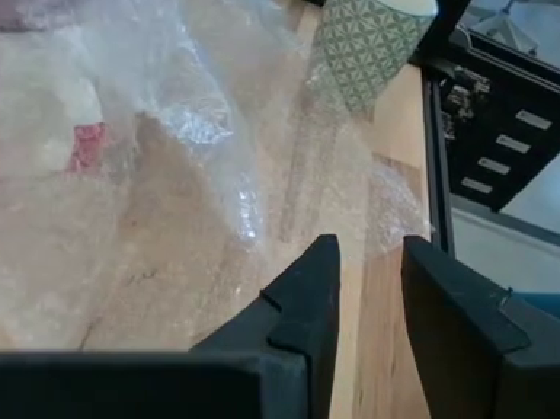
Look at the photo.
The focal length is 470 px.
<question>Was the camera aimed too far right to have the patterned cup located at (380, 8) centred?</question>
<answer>no</answer>
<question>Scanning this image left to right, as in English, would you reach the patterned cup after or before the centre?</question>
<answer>after</answer>
